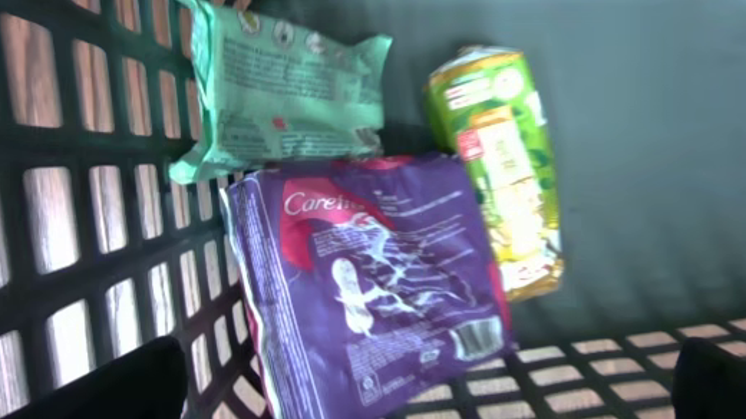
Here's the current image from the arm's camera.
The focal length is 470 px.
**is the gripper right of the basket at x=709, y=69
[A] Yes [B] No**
B

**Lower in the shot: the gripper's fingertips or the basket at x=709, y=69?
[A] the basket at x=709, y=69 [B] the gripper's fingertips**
B

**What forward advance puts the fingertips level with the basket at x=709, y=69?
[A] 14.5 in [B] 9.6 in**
B

